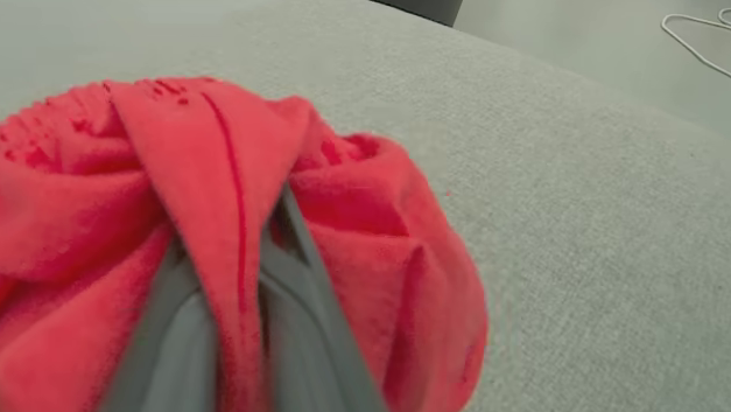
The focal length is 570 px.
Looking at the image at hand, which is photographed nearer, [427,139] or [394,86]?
[427,139]

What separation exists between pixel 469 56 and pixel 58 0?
0.457 m

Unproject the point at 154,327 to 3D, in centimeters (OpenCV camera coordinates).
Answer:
(-2.5, 1.5, 6.7)

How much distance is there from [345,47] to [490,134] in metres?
0.144

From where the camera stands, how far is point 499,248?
0.294 meters

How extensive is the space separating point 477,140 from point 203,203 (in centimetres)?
31.4

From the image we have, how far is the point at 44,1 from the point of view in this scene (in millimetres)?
570

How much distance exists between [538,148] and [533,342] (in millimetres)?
170

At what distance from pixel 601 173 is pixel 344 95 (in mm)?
161

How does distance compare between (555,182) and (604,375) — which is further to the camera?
(555,182)

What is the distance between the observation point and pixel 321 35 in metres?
0.477

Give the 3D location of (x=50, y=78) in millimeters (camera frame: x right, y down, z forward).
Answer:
(-203, -82, 334)

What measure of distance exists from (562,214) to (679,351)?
0.085m

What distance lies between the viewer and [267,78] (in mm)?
377

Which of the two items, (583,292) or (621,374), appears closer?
(621,374)

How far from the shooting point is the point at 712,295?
0.316m

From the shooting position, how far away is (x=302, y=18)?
506 mm

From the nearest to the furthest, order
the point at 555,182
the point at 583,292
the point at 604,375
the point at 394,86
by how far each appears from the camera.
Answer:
the point at 604,375, the point at 583,292, the point at 555,182, the point at 394,86

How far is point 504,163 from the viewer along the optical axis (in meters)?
0.362

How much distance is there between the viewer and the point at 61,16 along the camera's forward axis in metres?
0.596

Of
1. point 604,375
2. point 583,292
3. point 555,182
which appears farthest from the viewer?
point 555,182

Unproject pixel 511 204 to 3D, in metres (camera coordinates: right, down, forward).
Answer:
(0.074, -0.002, 0.328)

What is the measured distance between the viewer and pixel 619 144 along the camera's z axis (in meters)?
0.429
